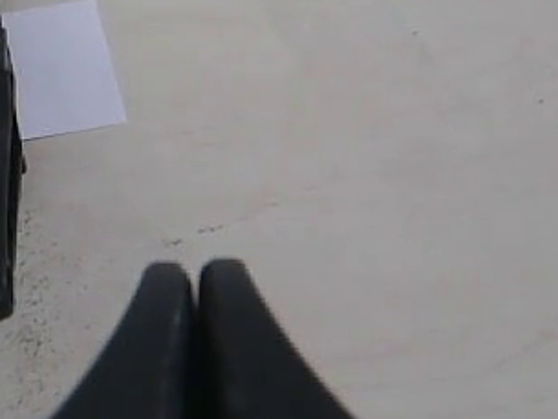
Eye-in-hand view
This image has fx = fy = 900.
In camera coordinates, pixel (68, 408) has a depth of 8.3 cm.
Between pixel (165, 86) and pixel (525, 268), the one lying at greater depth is pixel (165, 86).
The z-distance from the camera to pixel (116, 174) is 37.1 cm.
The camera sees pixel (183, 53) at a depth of 42.8 cm.
